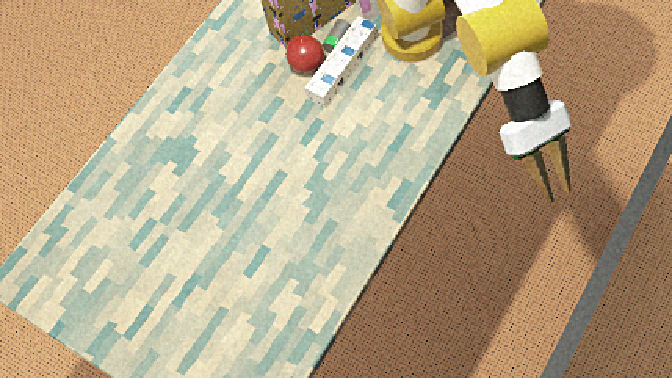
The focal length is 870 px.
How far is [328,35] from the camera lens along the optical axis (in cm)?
160.6

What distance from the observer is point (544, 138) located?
1168mm

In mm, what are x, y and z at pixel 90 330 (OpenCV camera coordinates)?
(-393, 224, 1446)

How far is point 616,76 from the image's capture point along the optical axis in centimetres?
246.2

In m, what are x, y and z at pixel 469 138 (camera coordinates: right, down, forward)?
(0.375, -0.141, 2.429)

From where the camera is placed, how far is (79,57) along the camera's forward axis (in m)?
2.69

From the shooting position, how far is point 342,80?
1.58m

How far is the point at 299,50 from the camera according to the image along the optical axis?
5.104ft

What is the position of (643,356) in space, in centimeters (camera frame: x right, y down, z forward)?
(75.2, 41.0, 213.1)

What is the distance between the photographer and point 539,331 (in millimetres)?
2184

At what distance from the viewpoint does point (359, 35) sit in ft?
5.19

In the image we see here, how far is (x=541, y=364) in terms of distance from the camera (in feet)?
7.06
